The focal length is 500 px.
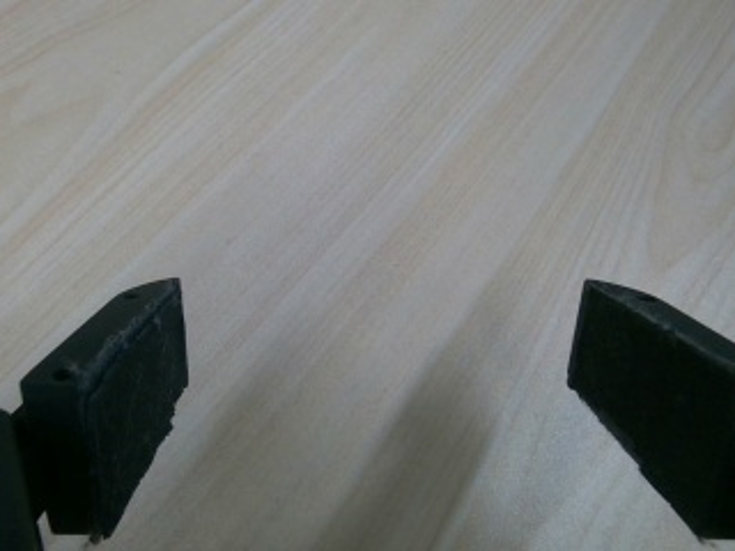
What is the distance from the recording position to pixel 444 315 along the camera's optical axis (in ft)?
0.445

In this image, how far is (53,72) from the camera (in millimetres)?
154

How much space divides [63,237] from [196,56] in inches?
2.96

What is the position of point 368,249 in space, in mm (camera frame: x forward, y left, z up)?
(141, 0, 7)

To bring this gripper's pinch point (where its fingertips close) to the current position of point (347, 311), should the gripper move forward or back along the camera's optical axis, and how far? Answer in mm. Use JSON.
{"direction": "forward", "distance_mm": 19}

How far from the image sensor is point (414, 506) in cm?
11.5

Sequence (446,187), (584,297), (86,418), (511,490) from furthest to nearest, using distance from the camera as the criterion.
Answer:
(446,187) > (511,490) > (584,297) > (86,418)

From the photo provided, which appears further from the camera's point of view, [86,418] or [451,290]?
[451,290]

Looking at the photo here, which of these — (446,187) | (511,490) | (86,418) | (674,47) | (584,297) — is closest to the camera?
(86,418)

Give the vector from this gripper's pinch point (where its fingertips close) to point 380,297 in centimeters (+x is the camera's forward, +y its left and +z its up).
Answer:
(2.2, -0.1, 0.2)

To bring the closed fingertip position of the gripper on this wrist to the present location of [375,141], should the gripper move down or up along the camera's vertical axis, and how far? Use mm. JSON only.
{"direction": "up", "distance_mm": 50}

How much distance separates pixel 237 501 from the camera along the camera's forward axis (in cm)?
11.2

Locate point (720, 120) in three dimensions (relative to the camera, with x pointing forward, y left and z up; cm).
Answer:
(17.5, -11.9, 5.2)

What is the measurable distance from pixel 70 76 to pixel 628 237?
18.0cm

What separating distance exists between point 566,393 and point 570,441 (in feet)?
0.039

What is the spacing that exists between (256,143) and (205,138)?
0.016 meters

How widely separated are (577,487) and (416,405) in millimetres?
42

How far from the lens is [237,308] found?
0.130m

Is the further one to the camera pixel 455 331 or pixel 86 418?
pixel 455 331

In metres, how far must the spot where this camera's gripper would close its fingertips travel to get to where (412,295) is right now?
0.025

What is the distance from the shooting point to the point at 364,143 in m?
0.156

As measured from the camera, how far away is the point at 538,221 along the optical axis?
15.1 cm

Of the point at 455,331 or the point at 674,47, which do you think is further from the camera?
the point at 674,47

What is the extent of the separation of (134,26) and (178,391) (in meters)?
0.139

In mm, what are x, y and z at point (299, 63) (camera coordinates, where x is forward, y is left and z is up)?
(167, 23, 72)

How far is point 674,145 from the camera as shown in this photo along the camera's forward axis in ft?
0.553

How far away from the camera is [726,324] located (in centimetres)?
14.3
